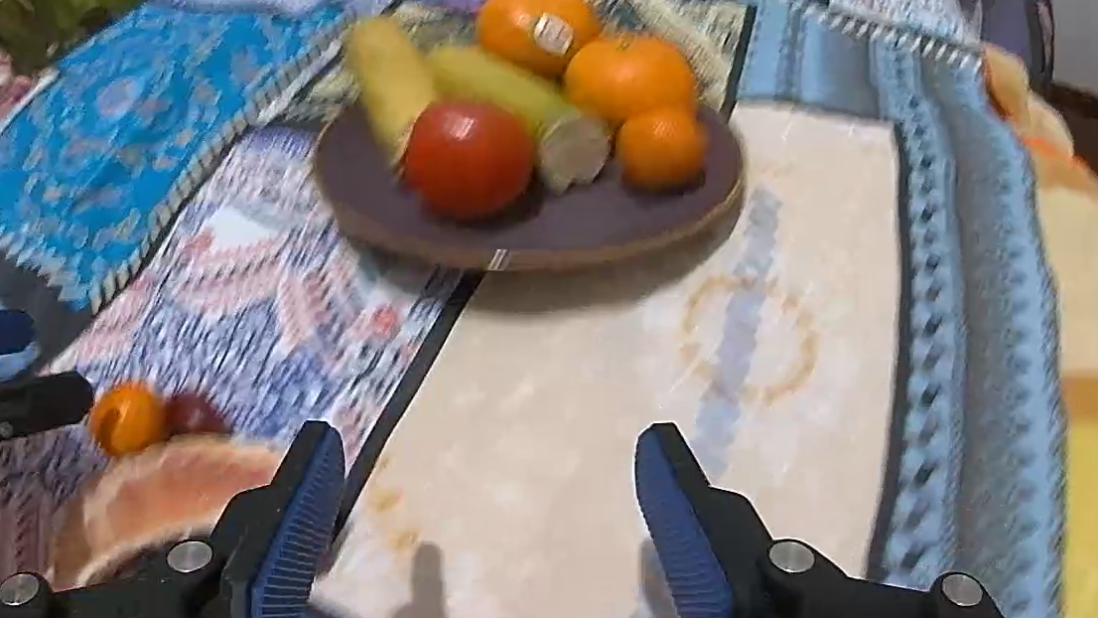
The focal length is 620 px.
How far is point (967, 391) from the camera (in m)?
0.176
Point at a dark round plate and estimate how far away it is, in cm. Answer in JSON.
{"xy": [594, 224], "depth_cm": 24.1}
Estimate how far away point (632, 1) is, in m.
0.370
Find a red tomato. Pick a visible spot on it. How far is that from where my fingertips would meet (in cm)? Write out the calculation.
Where the fingertips would meet: pixel (489, 457), depth: about 12.9 cm
Red tomato: pixel (467, 160), depth: about 21.8 cm
Forward = object depth - fingertip depth = 21.8 - 12.9 = 8.9 cm
Right of the fingertips: about -0.7 cm
Down from the fingertips: about -8.2 cm
Total distance = sqrt(forward^2 + right^2 + down^2) = sqrt(8.9^2 + (-0.7)^2 + (-8.2)^2) = 12.1 cm
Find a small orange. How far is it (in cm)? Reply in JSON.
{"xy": [660, 147], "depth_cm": 23.3}
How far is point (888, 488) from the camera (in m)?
0.164
